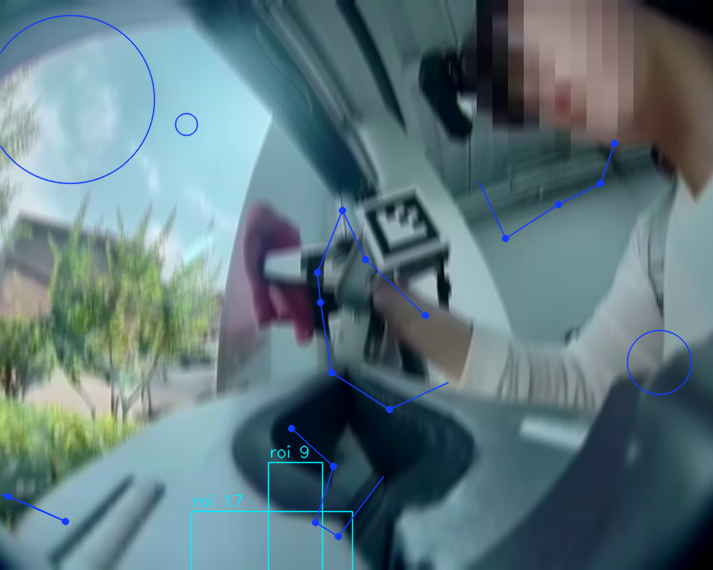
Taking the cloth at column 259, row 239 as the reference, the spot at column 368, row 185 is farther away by 0.445 metres.
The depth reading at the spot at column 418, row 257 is 0.154 metres.
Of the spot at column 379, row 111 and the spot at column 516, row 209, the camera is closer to the spot at column 379, row 111.
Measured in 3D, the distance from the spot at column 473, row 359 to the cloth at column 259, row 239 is 0.262 metres.
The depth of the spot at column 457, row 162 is 1.674 metres.
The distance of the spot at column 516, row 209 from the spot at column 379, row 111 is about 1.928 metres.
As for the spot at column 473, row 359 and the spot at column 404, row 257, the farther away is the spot at column 473, row 359.
